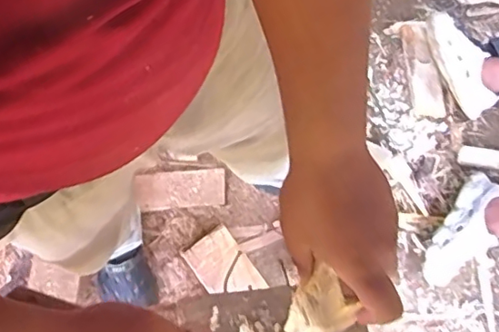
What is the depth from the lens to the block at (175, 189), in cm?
133.7
